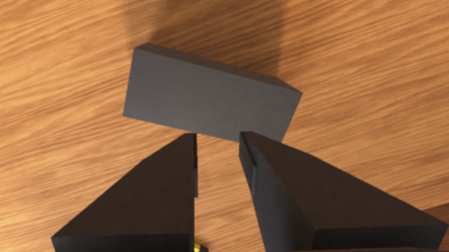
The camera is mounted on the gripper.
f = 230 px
### Would the gripper still be short of the block after advancing 4 cm in the direction it points? Return a boolean.
true

### Sideways, where's the block compared to the fingertips? Use a full sentence.
The left-right offset of the block with respect to the end effector is 0.4 cm left.

### gripper to the surface at (406, 28): go left or go right? Use a full sentence.
Relative to the end effector, the surface at (406, 28) falls on the right.

### Measure how far the block sits above or below the gripper's centerline in the wrist view. Use a full sentence.
In the wrist view, the vertical jog that puts the tool tip in line with the block is 1.2 cm up.

### Would you need to slide right to line up with the surface at (38, 142)? Return a boolean.
false

